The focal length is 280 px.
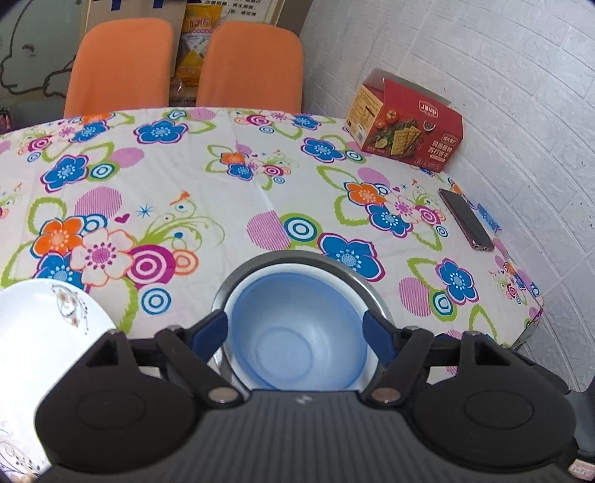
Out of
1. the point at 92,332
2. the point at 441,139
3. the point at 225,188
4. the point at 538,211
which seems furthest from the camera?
the point at 441,139

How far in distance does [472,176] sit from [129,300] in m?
0.687

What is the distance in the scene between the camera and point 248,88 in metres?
0.837

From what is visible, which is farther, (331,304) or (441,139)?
(441,139)

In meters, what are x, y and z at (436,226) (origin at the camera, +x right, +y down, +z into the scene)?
(0.225, -0.036, 0.442)

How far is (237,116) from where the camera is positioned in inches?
18.73

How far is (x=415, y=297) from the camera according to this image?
317 millimetres

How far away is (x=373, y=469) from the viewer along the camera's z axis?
3.7cm

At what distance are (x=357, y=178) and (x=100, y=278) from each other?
0.401 meters

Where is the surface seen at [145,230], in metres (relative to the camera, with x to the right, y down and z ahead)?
(-0.170, -0.017, 0.257)

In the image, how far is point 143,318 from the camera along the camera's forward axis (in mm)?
201

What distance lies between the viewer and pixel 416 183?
52.4cm

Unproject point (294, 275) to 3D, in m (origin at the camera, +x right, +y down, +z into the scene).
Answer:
(-0.010, 0.023, 0.224)

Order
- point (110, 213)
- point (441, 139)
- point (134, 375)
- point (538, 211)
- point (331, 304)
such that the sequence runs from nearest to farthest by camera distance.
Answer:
point (134, 375)
point (331, 304)
point (110, 213)
point (538, 211)
point (441, 139)

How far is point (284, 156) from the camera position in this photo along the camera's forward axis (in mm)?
429

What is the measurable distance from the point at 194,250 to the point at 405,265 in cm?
25.8

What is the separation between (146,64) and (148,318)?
0.828 metres

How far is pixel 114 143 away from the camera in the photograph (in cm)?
32.9

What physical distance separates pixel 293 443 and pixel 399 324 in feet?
0.866

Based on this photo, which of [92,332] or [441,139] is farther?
[441,139]

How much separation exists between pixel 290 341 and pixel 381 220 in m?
0.240

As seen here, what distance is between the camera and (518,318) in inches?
14.18

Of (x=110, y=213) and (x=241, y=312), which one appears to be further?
(x=110, y=213)
